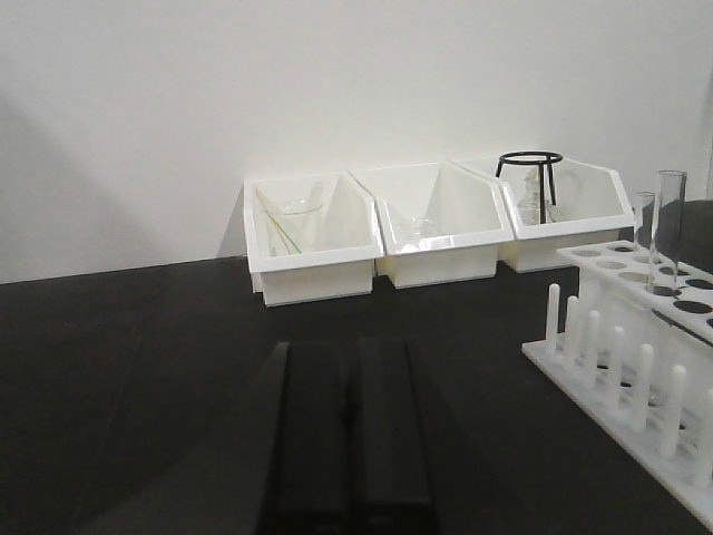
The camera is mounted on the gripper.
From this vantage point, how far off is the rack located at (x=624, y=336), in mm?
About 415 millimeters
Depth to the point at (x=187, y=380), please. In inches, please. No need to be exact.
About 20 inches
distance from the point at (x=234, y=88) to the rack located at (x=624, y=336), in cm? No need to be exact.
About 58 centimeters
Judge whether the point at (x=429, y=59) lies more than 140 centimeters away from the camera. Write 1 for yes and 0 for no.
0
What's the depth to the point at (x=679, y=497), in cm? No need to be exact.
About 33 centimeters
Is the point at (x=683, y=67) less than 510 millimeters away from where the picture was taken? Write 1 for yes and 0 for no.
0
